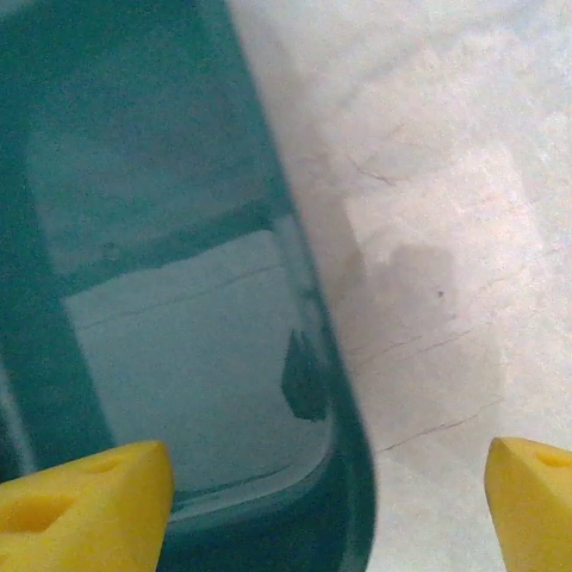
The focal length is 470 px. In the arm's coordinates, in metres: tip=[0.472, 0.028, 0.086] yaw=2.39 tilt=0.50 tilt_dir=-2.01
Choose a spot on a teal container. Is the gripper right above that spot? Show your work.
Teal container: at (132, 300)
Going straight down, the gripper lands at: (333, 449)
Offset right in the image ≈ -0.085 m
Offset up in the image ≈ 0.032 m
Image right, in the arm's axes = (cos(yaw), sin(yaw)) = (cos(2.39), sin(2.39)) = (-0.731, 0.683)
Image up, in the arm's axes = (-sin(yaw), cos(yaw)) = (-0.683, -0.731)
Move = offset right * image right + offset up * image up = -0.085 * (-0.731, 0.683) + 0.032 * (-0.683, -0.731) = (0.040, -0.081) m
Target = tip + move = (0.472, 0.028) + (0.040, -0.081) = (0.512, -0.053) m
Length of the move = sqrt(0.040^2 + (-0.081)^2) = 0.090 m
Lined up (within 0.02 m)? 0.090 >= 0.02, so no
